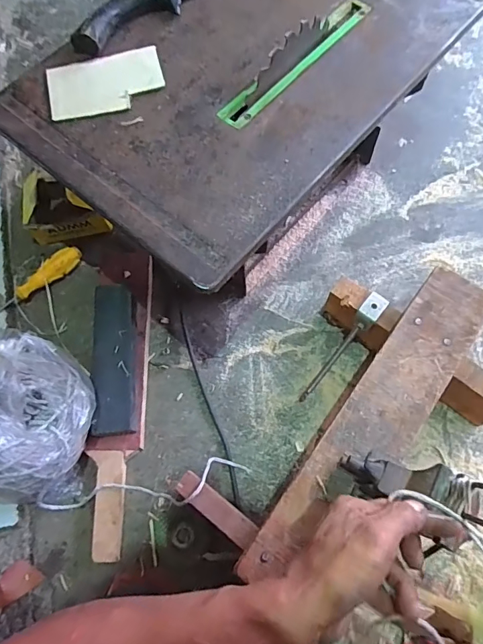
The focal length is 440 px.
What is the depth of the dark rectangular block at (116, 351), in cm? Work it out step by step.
Edges: (113, 285), (113, 435)
Real span ≈ 19.8 cm
Span in the image = 435 - 285 = 150 px
Distance from the camera = focal length × real span / span in the image = 440 × 19.8 / 150 = 58.1 cm
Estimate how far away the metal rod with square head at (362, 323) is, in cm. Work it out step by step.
Edges: (381, 295), (302, 401)
Real span ≈ 17.2 cm
Span in the image = √((381 - 302)² + (401 - 295)²) = 132 px
Distance from the camera = focal length × real span / span in the image = 440 × 17.2 / 132 = 57.3 cm
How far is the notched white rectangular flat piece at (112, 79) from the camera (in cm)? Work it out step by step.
Edges: (48, 98), (162, 72)
Real span ≈ 12.5 cm
Span in the image = √((162 - 48)² + (98 - 72)²) = 117 px
Distance from the camera = focal length × real span / span in the image = 440 × 12.5 / 117 = 47.0 cm
